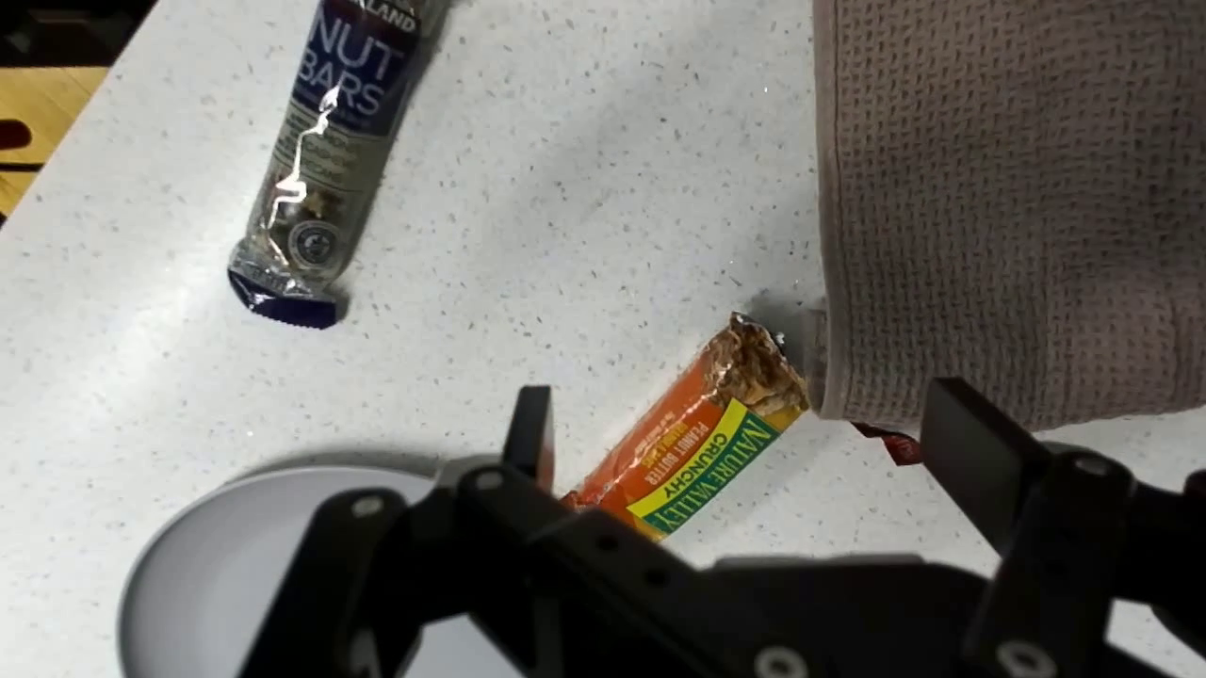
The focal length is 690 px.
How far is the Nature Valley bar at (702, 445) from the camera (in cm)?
27.5
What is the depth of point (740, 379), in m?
0.261
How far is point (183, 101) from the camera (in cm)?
25.9
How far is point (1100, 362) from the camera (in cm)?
21.4
